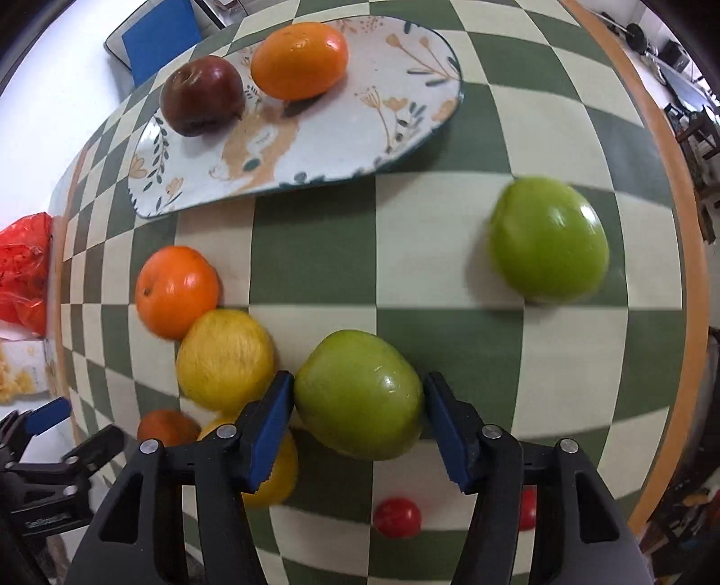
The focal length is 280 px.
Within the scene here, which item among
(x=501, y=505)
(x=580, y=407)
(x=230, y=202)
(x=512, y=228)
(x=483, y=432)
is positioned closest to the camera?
(x=501, y=505)

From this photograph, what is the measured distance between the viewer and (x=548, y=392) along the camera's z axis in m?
0.123

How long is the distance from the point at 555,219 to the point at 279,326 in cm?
15.1

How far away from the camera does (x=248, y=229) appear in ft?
0.543

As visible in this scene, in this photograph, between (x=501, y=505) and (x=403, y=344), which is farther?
(x=403, y=344)

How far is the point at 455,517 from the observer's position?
0.133 m

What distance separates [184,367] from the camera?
116mm

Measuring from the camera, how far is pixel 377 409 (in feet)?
0.306

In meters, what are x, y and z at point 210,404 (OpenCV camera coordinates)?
(-0.073, 0.049, 0.118)

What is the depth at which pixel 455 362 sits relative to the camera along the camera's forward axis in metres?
0.137

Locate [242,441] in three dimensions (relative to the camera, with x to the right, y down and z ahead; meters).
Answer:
(-0.032, 0.038, 0.067)

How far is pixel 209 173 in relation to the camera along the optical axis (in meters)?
0.166

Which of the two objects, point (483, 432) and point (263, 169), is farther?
point (263, 169)

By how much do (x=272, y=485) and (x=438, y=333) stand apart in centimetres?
11.6

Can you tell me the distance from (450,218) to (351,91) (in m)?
0.107

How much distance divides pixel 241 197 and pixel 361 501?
19.9 centimetres

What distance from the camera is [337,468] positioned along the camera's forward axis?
0.152 meters

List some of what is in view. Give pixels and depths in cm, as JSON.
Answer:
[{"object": "floral oval ceramic platter", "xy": [343, 135], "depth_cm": 14.2}, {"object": "green apple", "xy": [358, 394], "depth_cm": 9.4}, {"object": "checkered tablecloth", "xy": [316, 252], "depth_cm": 15.4}]
